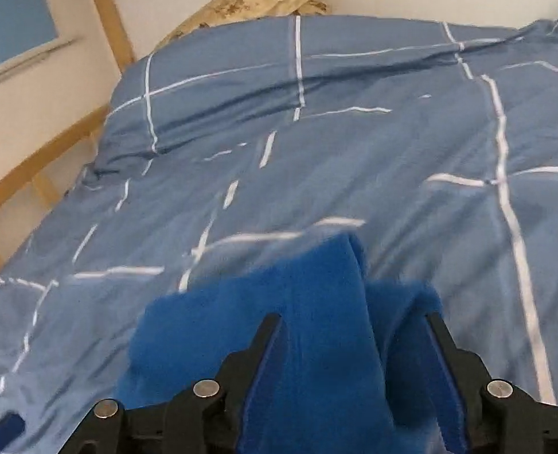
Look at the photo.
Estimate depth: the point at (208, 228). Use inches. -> 15.1in.
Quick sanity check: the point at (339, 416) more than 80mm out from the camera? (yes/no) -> Yes.
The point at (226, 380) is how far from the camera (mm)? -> 83mm.
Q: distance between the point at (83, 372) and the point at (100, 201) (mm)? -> 428mm.
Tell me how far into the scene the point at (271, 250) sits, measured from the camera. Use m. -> 0.335m.
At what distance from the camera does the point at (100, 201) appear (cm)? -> 66.4cm.
